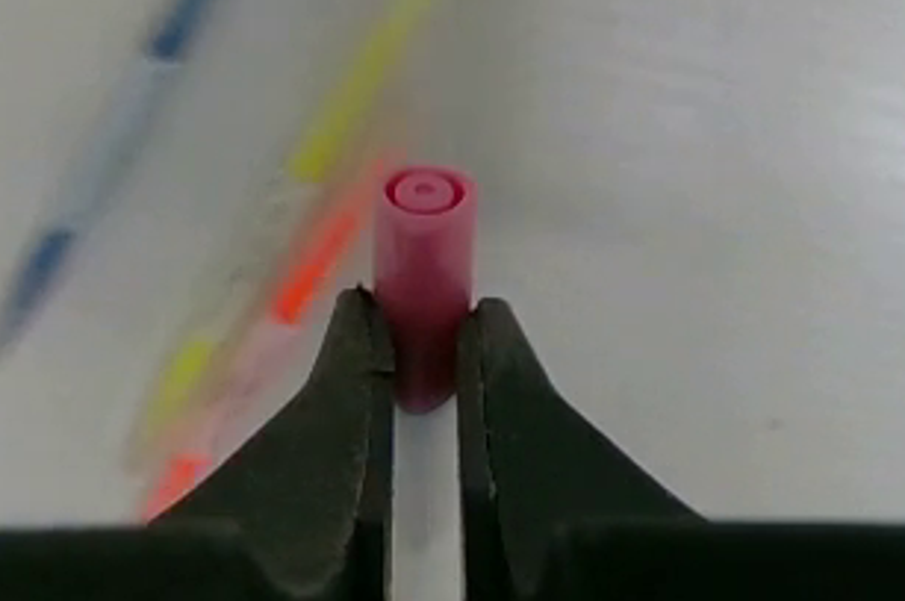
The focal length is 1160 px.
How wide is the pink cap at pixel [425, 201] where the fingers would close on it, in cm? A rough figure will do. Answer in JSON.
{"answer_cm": 1}
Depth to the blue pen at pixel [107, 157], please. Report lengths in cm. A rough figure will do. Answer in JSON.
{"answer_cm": 24}
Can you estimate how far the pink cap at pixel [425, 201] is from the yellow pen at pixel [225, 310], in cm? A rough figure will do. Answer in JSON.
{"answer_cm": 14}
